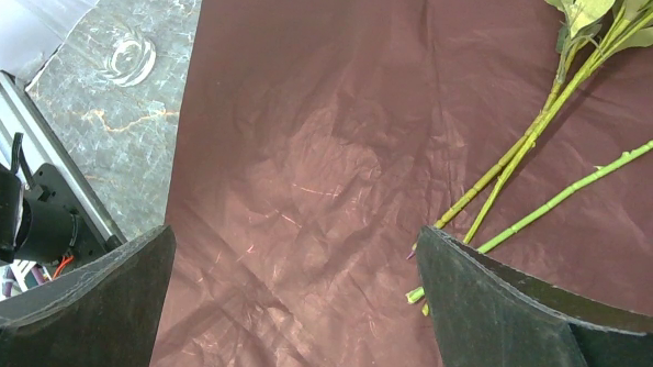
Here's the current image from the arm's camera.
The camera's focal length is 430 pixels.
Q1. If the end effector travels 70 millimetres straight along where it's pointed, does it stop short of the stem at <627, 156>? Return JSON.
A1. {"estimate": true}

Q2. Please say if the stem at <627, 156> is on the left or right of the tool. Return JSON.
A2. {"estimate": "right"}

